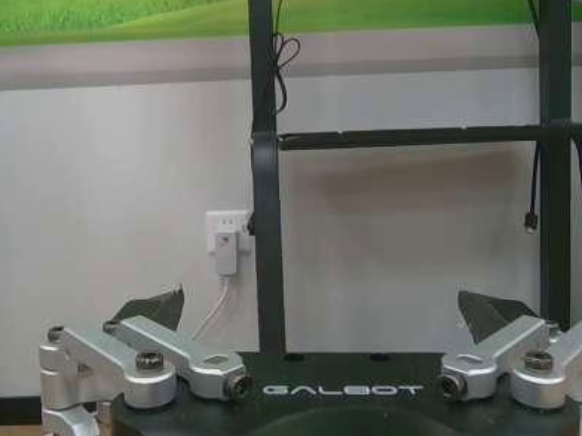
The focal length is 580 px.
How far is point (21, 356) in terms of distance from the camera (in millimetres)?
1219

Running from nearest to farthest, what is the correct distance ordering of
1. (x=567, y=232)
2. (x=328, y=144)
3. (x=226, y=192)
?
(x=328, y=144) < (x=567, y=232) < (x=226, y=192)

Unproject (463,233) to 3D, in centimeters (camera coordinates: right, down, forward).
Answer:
(34.6, 3.0, 116.4)

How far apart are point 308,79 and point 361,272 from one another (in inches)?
15.69

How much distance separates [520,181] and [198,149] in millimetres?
641

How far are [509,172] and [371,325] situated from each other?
0.412 metres

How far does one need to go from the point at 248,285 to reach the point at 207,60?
0.456m

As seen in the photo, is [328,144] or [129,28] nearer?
[328,144]

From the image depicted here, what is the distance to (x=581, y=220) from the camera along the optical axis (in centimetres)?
108.4

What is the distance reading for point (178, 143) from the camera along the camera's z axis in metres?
1.135

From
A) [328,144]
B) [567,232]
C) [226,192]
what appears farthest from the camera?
[226,192]

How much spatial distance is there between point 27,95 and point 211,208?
1.386 ft

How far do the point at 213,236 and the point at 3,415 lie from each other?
57.9cm

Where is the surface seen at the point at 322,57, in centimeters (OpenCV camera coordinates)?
(6.2, -31.3, 110.4)

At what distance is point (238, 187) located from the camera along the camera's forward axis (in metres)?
1.150

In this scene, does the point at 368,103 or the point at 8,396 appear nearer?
the point at 368,103

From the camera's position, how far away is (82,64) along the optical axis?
3.634 ft

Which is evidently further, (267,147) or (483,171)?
(483,171)

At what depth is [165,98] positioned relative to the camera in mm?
1119

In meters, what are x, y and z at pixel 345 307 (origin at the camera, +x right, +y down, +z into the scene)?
(0.110, 0.179, 1.190)

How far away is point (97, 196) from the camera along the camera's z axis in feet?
3.792

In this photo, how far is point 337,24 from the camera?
109.1 cm

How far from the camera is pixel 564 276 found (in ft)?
3.461
